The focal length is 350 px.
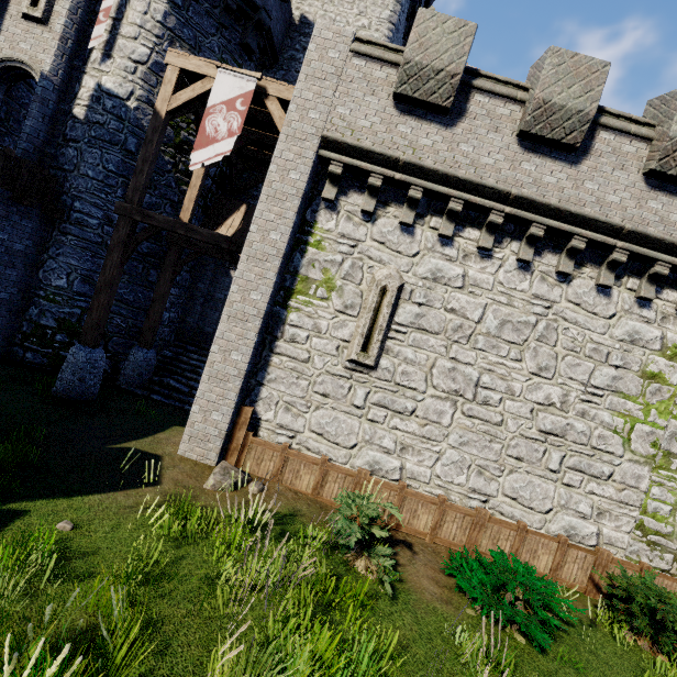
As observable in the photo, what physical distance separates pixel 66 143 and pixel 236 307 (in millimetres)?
8712

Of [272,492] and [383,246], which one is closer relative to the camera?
[272,492]

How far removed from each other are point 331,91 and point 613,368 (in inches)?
374

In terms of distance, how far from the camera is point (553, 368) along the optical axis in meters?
8.56

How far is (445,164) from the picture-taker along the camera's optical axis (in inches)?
324

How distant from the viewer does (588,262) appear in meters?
8.56

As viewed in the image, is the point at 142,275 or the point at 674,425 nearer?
the point at 674,425

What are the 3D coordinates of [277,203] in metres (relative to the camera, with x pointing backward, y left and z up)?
(-8.38, 1.45, 3.19)

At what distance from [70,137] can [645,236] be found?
1633 centimetres

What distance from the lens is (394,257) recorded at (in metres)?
8.75

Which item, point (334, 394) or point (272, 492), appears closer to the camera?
point (272, 492)

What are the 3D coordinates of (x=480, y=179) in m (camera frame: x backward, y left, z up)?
(-8.16, -3.29, 3.68)

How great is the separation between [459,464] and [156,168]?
13.3m

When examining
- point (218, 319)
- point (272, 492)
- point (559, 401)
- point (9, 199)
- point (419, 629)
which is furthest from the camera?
point (218, 319)

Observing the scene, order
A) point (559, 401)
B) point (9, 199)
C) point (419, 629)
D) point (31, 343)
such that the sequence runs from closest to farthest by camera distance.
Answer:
point (419, 629) → point (559, 401) → point (9, 199) → point (31, 343)

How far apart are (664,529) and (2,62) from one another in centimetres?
2299

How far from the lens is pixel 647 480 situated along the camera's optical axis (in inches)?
332

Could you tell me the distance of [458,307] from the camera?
8.67 m

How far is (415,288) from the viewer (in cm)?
871

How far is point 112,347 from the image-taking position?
40.7 feet

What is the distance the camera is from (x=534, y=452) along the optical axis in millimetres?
8541

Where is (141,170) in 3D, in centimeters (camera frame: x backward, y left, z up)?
(-959, 533, 453)

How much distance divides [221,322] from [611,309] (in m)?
9.44
